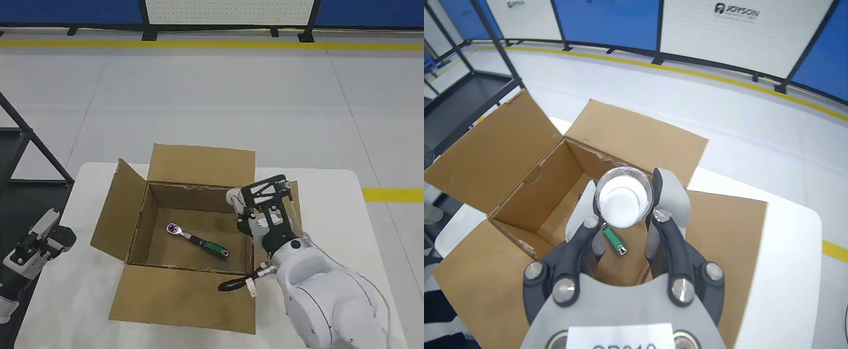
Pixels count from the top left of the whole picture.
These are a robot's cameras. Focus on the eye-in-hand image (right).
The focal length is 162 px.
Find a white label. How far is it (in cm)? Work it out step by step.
Location: (622, 335)
Opposite edges: (567, 336), (673, 336)
Size in pixels = 673 − 567 = 106 px
Real size ≈ 3.3 cm
Depth = focal length × real size ÷ size in pixels = 162 × 3.3 ÷ 106 = 5.0 cm
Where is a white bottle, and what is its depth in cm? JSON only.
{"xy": [622, 202], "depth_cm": 8.5}
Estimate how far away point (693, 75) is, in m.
1.870
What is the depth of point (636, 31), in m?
1.904
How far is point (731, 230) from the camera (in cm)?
20.6
